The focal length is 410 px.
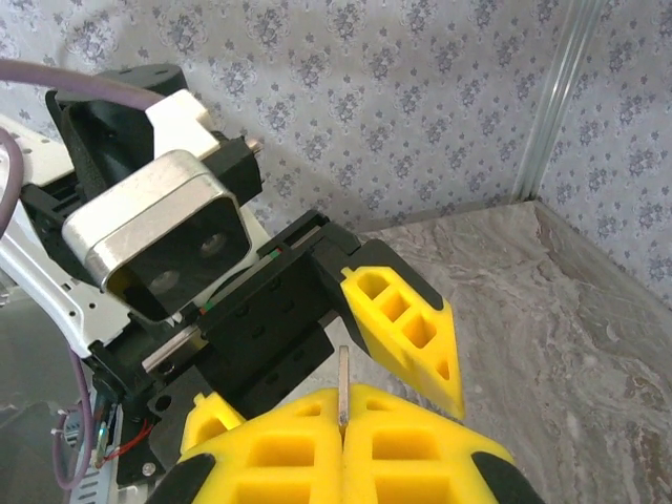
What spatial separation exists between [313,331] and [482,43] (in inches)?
26.59

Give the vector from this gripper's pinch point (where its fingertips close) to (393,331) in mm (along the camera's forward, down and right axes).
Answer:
(53, -7, 19)

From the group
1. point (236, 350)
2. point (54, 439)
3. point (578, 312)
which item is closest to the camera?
point (236, 350)

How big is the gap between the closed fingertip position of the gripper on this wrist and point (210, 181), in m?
0.068

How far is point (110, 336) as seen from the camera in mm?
417

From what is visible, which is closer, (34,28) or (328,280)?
(328,280)

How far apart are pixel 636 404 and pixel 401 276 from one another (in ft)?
1.761

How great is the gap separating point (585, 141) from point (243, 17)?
2.071 ft

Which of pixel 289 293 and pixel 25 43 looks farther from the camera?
pixel 25 43

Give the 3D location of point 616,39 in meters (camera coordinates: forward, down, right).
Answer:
(0.656, -0.345, 0.452)

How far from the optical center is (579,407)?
513 millimetres

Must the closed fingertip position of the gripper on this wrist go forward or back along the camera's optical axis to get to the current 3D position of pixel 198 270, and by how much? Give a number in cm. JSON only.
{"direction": "forward", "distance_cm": 3.4}

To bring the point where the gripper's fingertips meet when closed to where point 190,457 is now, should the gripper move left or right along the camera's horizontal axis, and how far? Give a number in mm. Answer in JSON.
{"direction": "left", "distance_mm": 24}

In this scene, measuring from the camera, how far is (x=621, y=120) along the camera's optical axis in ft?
2.223

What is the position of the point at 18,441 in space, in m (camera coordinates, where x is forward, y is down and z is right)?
(0.493, 0.229, -0.387)

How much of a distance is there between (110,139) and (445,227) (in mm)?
697

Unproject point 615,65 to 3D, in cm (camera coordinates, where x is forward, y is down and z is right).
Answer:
(66.7, -30.7, 45.8)

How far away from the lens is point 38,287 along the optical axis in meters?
0.392

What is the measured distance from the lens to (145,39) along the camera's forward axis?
1.790 feet

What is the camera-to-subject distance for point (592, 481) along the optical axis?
0.448m

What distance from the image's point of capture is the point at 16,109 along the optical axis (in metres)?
0.532

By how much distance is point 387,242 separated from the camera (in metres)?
0.770

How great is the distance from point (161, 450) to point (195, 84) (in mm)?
580

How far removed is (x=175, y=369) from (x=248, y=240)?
0.195 ft

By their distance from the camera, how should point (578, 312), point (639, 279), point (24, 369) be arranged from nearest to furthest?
point (24, 369)
point (578, 312)
point (639, 279)

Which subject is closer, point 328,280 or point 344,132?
point 328,280

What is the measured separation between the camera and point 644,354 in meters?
0.573
